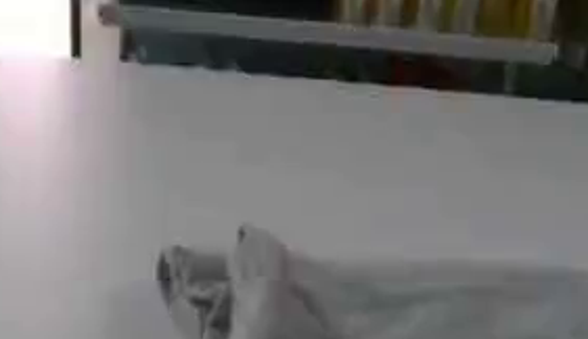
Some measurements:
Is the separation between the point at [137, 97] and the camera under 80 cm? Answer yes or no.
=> Yes.
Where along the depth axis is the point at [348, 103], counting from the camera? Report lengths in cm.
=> Roughly 56.9 cm.
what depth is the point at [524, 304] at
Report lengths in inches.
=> Around 10.6 in.
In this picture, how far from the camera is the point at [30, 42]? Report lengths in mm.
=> Estimated at 1969 mm.
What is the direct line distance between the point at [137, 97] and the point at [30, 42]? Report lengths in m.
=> ~1.614 m
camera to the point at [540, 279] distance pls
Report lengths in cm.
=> 28.7 cm from the camera.
